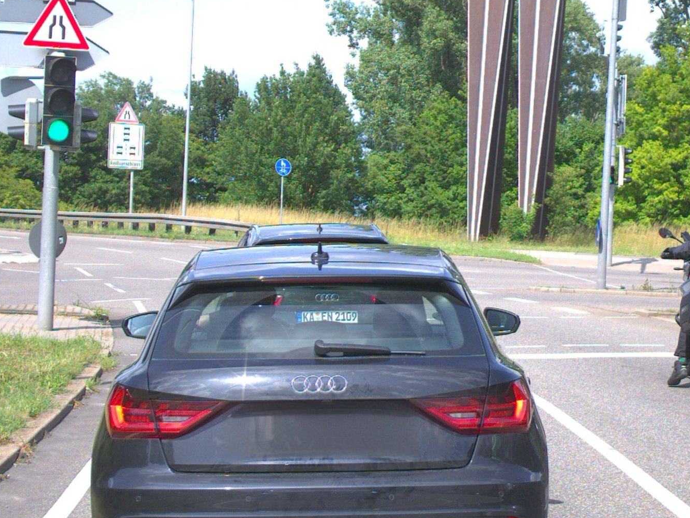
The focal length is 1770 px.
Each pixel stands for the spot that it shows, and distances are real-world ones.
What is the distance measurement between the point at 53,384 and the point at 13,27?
8.75m

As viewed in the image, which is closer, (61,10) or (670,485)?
(670,485)

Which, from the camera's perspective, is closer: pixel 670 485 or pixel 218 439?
pixel 218 439

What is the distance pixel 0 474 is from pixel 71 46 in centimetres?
1284

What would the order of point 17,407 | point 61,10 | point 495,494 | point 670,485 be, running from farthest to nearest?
point 61,10
point 17,407
point 670,485
point 495,494

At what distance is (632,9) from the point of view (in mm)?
34896

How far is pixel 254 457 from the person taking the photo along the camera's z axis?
20.0 feet

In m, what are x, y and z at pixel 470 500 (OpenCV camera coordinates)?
(0.44, 0.84, 6.19)

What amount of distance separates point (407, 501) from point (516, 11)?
59202mm

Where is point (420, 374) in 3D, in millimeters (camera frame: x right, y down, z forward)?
(264, 402, 6186)

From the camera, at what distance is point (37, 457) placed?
1115 centimetres

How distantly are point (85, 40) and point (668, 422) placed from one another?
11.4 meters

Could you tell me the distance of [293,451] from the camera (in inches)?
244

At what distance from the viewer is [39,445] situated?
11.5 meters

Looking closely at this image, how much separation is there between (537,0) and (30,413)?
53.0 metres

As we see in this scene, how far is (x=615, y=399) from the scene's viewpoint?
14678 millimetres

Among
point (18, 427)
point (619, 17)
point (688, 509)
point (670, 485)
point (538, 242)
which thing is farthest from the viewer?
point (538, 242)

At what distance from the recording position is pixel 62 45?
22.2 m

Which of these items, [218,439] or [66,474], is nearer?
[218,439]

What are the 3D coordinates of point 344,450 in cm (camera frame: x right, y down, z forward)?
(0, 67, 618)

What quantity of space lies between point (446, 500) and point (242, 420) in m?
0.76

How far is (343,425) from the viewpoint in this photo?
245 inches

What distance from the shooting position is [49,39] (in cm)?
2214
